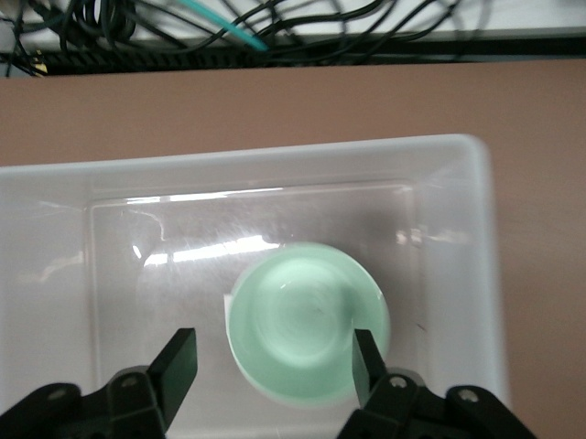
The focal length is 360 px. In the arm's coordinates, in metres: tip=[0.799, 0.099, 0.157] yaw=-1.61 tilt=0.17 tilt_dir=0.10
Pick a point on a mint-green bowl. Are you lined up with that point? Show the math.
Mint-green bowl: pixel (299, 302)
Going straight down, the gripper lands at: (288, 307)
Gap right in the picture ≈ 0.010 m
Gap up in the picture ≈ 0.004 m
Picture right, in the arm's axes = (cos(yaw), sin(yaw)) = (cos(-1.61), sin(-1.61)) = (-0.039, -0.999)
Picture up, in the arm's axes = (-sin(yaw), cos(yaw)) = (0.999, -0.039)
Move = gap right × picture right + gap up × picture up = 0.010 × (-0.039, -0.999) + 0.004 × (0.999, -0.039) = (0.004, -0.010) m
Goal = tip + move = (0.799, 0.099) + (0.004, -0.010) = (0.803, 0.089) m
Length of the move = √(0.004² + (-0.010)²) = 0.011 m
Lined up (within 0.02 m)? 0.011 < 0.02, so yes
